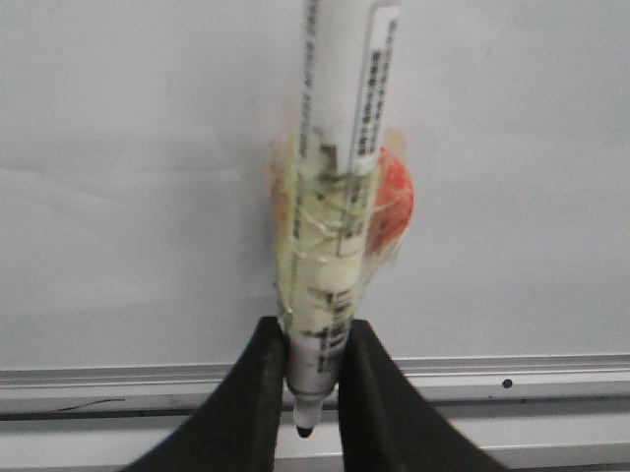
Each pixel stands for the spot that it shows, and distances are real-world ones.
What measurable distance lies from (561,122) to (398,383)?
0.094 metres

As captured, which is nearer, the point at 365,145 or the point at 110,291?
the point at 365,145

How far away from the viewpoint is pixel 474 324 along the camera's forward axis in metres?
0.181

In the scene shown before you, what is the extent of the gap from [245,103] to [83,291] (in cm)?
8.3

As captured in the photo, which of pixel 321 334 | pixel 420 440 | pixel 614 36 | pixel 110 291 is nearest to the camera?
pixel 420 440

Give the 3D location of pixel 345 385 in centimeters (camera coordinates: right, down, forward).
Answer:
(0.6, 3.5, 10.0)

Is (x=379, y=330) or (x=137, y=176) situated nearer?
(x=137, y=176)

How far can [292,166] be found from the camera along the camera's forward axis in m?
0.085

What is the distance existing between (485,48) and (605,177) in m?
0.064

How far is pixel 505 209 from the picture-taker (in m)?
0.155

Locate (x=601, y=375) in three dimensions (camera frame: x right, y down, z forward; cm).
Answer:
(11.5, 6.4, 19.6)

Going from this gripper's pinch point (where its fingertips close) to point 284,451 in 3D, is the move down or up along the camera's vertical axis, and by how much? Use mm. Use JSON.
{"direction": "down", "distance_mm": 62}

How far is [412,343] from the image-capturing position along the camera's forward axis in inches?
7.19

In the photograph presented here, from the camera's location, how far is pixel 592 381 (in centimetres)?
19.5

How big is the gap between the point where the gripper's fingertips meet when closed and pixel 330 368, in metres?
0.018

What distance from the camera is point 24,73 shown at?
0.120 metres

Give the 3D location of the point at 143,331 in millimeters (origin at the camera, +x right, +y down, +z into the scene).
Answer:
(-60, 40, 169)

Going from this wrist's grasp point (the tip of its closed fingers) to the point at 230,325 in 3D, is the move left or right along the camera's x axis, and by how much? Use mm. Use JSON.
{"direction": "left", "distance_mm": 30}

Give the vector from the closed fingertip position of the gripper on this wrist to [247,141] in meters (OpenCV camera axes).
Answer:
(-0.018, -0.054, 0.018)

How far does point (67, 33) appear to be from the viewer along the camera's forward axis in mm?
117

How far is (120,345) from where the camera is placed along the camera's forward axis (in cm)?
17.2

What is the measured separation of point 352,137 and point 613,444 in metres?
0.214

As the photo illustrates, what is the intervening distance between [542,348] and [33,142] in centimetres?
18.8

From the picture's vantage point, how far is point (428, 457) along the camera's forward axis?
64 millimetres

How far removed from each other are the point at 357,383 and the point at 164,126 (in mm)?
84

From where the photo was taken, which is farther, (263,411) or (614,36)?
(614,36)

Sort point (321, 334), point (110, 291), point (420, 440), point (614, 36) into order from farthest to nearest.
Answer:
point (110, 291), point (614, 36), point (321, 334), point (420, 440)
